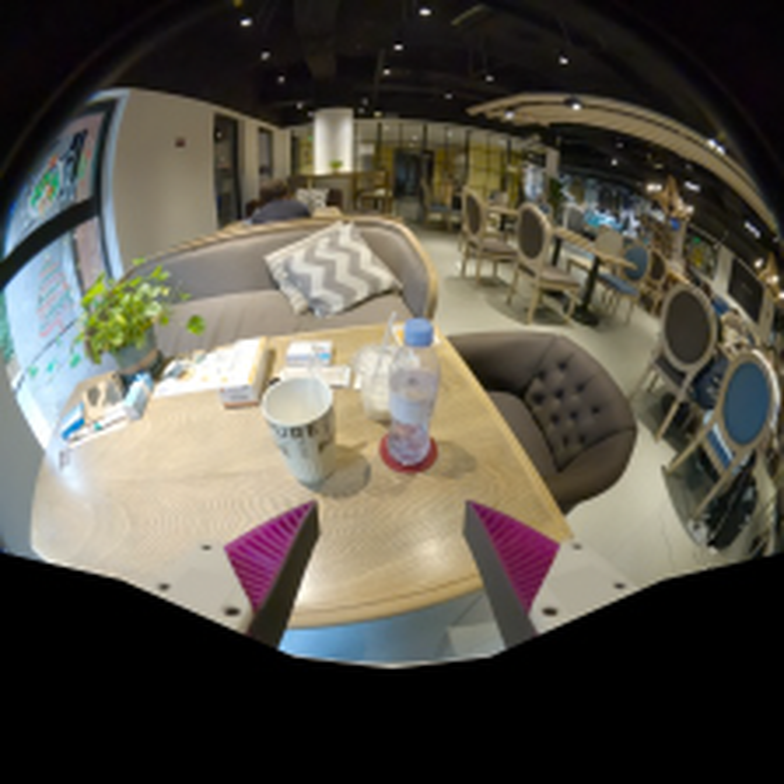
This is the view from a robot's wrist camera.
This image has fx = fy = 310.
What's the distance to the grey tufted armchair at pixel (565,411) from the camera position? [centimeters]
79.6 centimeters
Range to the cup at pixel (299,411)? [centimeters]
40.5 centimeters
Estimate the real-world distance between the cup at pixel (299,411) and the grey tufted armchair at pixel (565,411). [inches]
29.3 inches
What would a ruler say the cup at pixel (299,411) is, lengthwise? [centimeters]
13.3 centimeters
